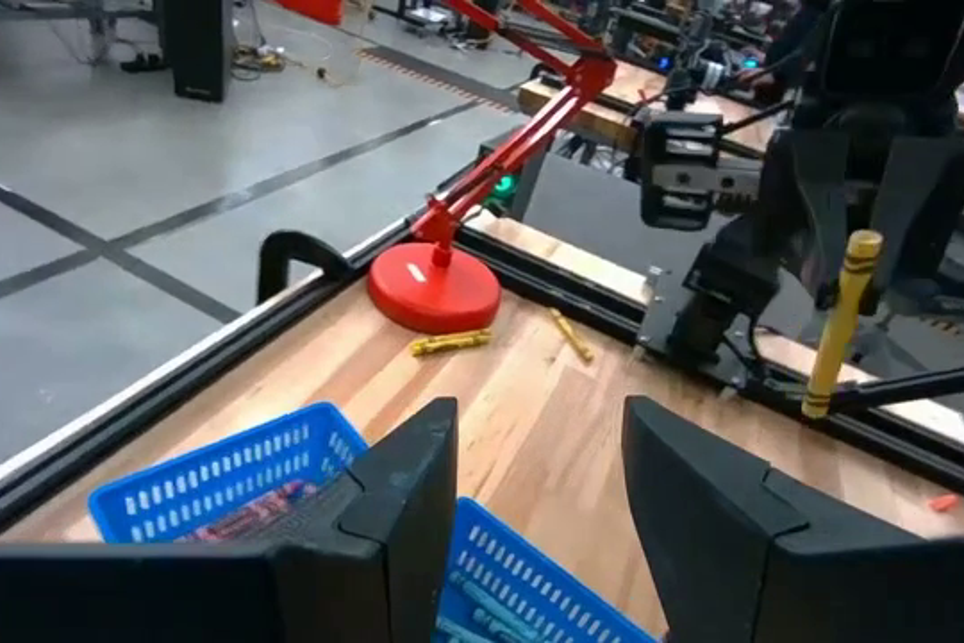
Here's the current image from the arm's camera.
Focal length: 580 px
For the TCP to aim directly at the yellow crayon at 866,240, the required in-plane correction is 108 mm to the right and 19 mm up.
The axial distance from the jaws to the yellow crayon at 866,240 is 83 mm.
